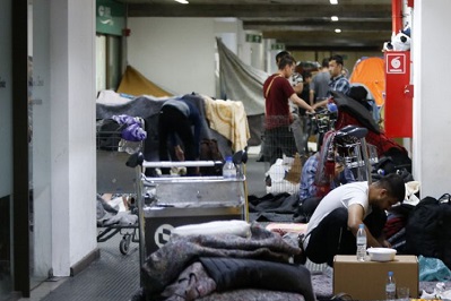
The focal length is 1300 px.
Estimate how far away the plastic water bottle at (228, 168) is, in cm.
967.6
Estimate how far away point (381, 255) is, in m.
8.906
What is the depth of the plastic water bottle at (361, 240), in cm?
903.1
